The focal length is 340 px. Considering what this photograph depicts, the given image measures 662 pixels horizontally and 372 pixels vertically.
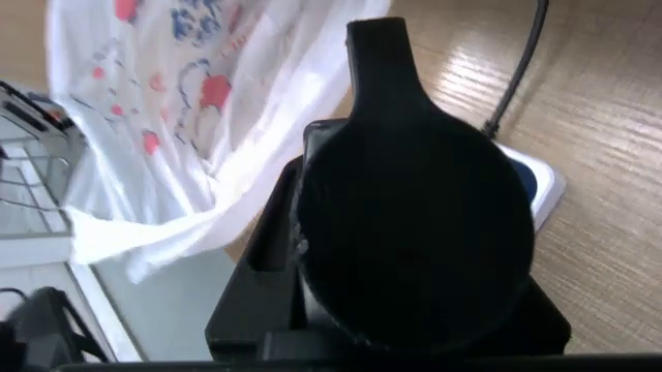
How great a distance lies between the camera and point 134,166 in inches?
11.22

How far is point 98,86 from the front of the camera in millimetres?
280

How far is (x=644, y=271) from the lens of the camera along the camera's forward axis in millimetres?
151

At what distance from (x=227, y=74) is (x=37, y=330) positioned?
384mm

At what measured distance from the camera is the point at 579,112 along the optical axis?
0.563 ft

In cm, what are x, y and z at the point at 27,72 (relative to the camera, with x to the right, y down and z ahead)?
(-47.4, -17.5, 52.6)

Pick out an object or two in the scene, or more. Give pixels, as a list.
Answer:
- scanner (540, 182)

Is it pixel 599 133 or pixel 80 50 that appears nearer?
pixel 599 133

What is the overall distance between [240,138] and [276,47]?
8.9cm

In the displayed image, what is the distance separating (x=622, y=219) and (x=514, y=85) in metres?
0.09

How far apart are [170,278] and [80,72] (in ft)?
4.82

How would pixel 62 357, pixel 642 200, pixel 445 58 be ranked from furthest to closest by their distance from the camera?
pixel 62 357
pixel 445 58
pixel 642 200

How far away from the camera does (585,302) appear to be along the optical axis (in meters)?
0.16

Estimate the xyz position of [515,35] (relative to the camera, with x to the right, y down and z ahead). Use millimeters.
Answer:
(105, -84, 191)

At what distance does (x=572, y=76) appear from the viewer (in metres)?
0.17

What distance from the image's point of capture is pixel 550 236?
0.567ft

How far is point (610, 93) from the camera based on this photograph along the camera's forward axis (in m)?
0.17

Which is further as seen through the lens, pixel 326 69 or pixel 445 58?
pixel 326 69
